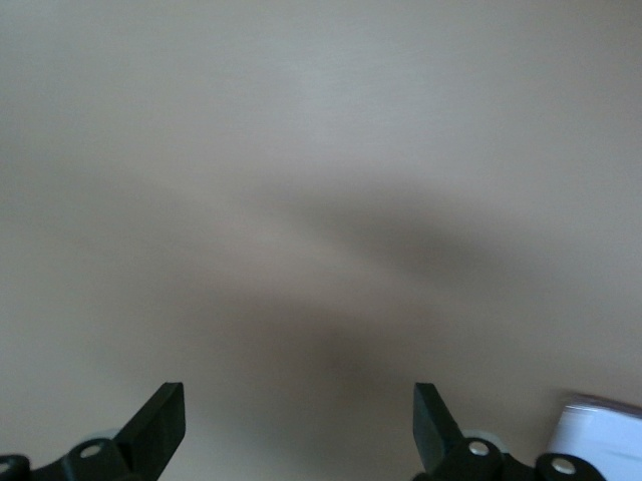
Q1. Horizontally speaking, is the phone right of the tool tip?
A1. yes

